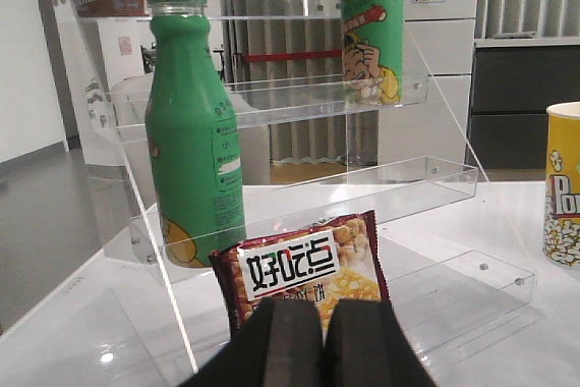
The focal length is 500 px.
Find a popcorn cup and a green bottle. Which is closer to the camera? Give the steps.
Popcorn cup: pixel (575, 203), depth ≈ 55.6 cm
Green bottle: pixel (190, 124), depth ≈ 34.6 cm
Depths: 34.6 < 55.6
Closer: green bottle
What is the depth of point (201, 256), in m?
0.375
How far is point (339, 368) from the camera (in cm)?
8.5
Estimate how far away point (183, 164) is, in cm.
35.5
